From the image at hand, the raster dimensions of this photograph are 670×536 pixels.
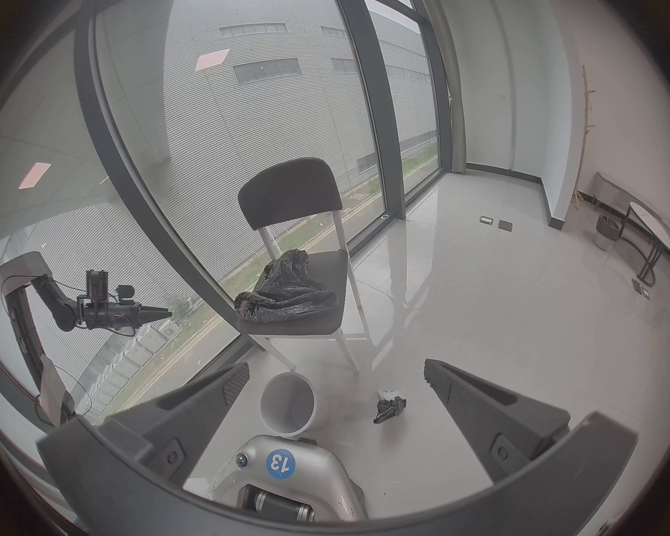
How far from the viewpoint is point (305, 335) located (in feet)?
1.70

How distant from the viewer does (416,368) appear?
28.52 inches

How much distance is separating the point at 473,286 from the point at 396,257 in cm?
54.1

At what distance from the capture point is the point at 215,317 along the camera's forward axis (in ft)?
2.91

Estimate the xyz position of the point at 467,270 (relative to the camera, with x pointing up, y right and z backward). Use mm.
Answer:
(-12, 829, -1023)

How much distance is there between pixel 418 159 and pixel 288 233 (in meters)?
1.68

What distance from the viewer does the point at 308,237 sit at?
45.69 inches

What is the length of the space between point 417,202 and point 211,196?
1811mm

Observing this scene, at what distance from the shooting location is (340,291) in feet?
1.93

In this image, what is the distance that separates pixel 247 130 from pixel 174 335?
105.8cm

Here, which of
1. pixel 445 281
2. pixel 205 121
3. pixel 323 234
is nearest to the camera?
pixel 205 121

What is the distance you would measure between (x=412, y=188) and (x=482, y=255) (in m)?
1.10

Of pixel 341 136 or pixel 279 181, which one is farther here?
pixel 341 136

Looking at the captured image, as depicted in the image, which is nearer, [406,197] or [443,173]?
[406,197]

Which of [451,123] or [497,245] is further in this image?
[451,123]

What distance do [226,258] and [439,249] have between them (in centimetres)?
133.9

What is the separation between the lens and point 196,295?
2.571 ft

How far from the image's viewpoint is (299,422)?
655 mm

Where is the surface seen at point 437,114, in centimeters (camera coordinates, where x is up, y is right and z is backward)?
(195.4, 129.3, -177.6)

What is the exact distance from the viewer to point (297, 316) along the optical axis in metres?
0.52

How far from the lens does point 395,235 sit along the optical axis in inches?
57.72

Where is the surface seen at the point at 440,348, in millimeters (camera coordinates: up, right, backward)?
(-370, 488, -753)

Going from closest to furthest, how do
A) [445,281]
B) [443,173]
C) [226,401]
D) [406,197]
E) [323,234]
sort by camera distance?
1. [226,401]
2. [445,281]
3. [323,234]
4. [406,197]
5. [443,173]
